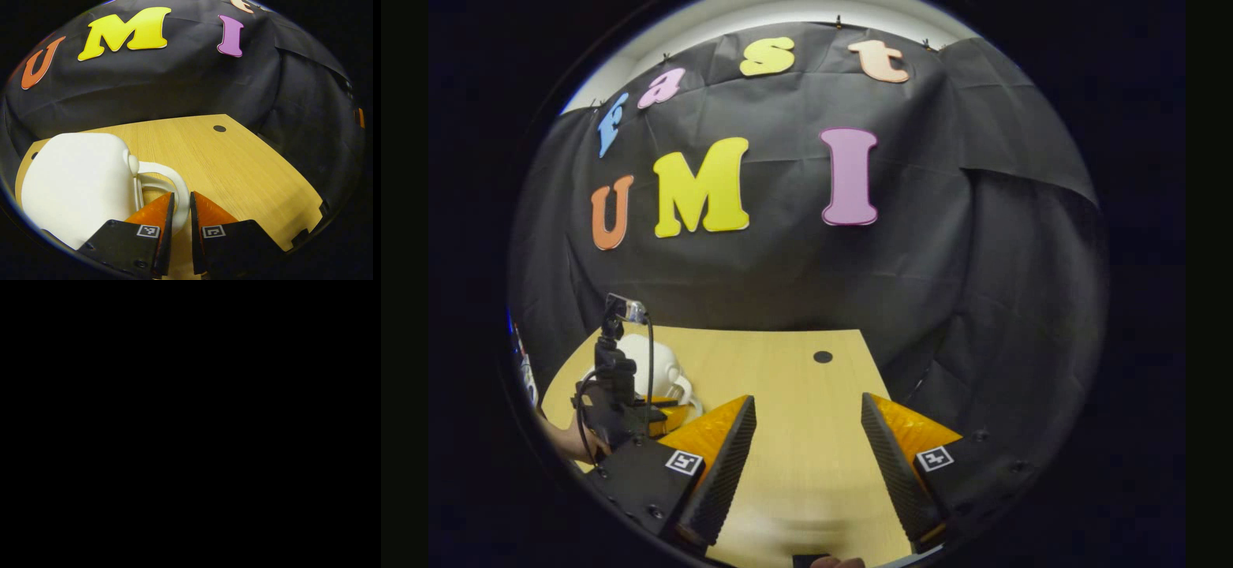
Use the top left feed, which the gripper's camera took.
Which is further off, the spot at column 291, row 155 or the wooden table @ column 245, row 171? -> I'd go with the spot at column 291, row 155.
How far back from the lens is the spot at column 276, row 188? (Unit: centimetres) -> About 24.1 centimetres from the camera.
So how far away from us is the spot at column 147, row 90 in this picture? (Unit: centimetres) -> Around 41.2 centimetres.
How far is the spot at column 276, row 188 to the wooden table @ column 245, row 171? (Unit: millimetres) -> Around 112 millimetres, point to point.
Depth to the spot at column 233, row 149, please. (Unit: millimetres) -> The camera is 371 millimetres from the spot at column 233, row 149.
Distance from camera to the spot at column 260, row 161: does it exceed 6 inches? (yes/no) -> yes
